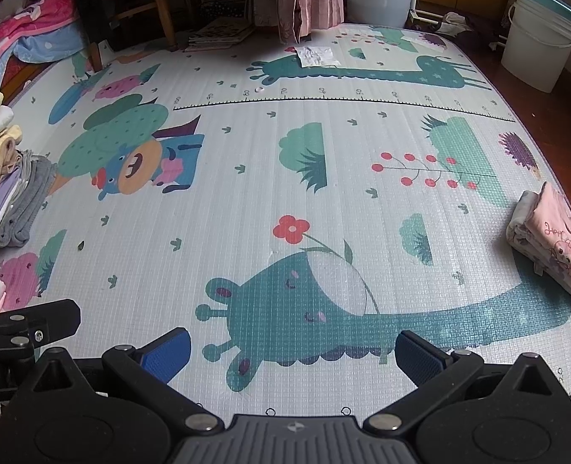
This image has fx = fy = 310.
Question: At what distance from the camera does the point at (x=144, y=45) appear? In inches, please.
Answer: around 44.9 inches

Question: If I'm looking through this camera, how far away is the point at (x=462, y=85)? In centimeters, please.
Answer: around 82.2 centimeters

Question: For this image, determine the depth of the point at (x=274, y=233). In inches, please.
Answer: around 20.5 inches

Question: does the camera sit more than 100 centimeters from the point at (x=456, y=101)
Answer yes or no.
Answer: no

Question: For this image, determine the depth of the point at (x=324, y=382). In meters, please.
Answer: around 0.383 meters

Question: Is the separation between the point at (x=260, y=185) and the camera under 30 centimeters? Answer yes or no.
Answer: no

